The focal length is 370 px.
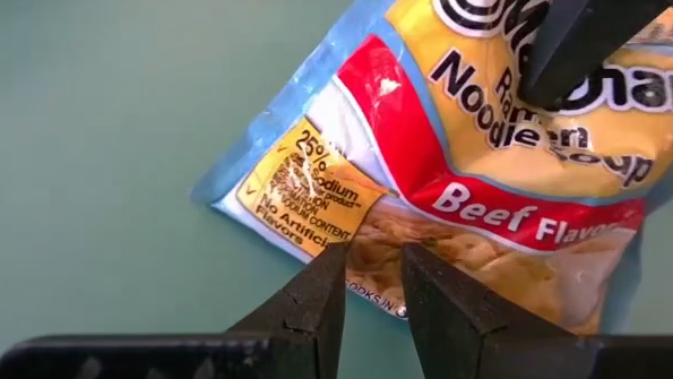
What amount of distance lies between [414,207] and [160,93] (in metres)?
0.113

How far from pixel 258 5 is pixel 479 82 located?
5.94 inches

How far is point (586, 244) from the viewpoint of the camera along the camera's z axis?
0.105m

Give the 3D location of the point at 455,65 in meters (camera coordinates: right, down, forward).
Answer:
(0.029, -0.030, 0.088)

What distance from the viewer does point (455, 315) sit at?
6.7 centimetres

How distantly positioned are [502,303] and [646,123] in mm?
68

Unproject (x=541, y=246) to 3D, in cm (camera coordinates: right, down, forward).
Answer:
(5.8, 1.6, 10.2)

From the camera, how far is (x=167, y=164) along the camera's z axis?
5.17 inches

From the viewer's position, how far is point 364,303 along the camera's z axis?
0.121 metres

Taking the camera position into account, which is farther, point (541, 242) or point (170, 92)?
point (170, 92)

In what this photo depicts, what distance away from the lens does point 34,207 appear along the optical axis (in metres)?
0.112

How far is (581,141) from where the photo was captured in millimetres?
96

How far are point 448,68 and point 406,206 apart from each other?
37 mm

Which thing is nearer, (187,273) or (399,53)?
(399,53)

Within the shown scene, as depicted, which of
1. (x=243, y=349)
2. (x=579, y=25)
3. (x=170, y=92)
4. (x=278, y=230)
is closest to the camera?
(x=243, y=349)

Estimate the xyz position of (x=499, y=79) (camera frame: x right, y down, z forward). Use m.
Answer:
(0.041, -0.028, 0.092)

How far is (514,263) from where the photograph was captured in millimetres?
104

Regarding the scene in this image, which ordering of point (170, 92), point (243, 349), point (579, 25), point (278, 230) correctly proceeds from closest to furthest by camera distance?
point (243, 349) → point (579, 25) → point (278, 230) → point (170, 92)

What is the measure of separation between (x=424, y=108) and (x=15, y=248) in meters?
0.120

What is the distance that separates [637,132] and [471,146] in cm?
4.4

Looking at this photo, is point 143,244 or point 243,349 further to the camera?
point 143,244

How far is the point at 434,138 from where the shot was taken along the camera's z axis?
9.2 centimetres

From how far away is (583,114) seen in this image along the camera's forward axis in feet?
0.314
